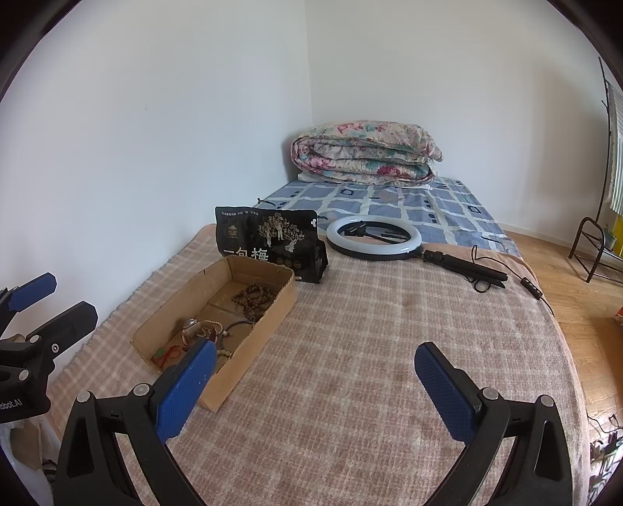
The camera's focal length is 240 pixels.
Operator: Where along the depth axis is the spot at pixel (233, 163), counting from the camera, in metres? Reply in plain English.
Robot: From the lens, the spot at pixel (233, 163) is about 0.783m away.
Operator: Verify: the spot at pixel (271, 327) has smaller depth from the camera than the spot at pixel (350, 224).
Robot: Yes.
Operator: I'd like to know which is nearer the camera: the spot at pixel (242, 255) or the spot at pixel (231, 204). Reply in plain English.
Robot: Of the spot at pixel (231, 204) and the spot at pixel (242, 255), the one nearer the lens is the spot at pixel (242, 255).
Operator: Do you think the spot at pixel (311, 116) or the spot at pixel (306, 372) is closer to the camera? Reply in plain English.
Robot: Between the spot at pixel (311, 116) and the spot at pixel (306, 372), the one more in the foreground is the spot at pixel (306, 372).
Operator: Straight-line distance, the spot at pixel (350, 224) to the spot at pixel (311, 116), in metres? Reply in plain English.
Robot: Measured point to point, the spot at pixel (350, 224) and the spot at pixel (311, 116) are 1.161m apart.
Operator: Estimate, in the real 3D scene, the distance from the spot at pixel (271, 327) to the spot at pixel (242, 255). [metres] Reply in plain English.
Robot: The straight-line distance between the spot at pixel (271, 327) and the spot at pixel (242, 255) is 0.199m.
